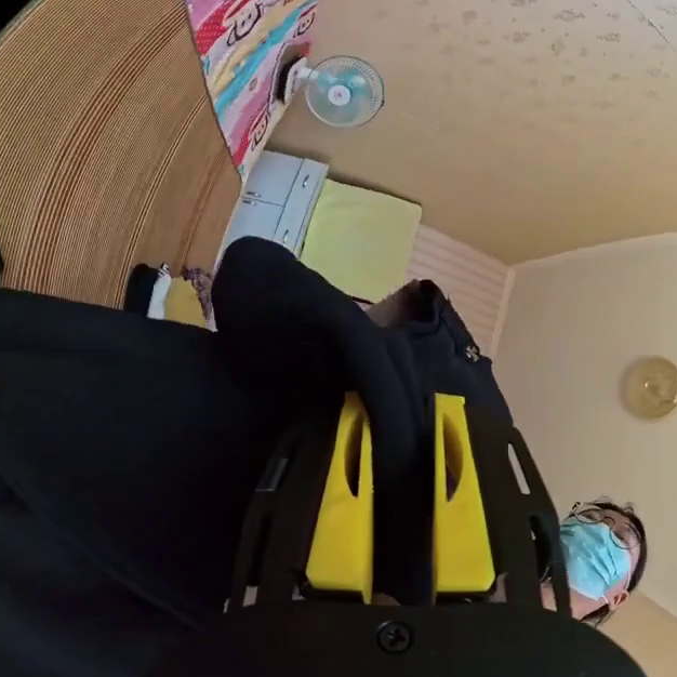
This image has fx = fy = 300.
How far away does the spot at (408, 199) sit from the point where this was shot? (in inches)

It's about 106.1 in away.

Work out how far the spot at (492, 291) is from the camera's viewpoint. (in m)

The depth is 3.150 m.

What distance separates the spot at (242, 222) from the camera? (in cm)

243.6 cm from the camera.

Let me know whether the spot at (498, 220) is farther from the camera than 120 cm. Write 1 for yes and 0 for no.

1

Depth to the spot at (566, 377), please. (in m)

Somewhere near 2.095 m.

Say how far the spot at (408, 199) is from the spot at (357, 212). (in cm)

Estimated: 48.8 cm.

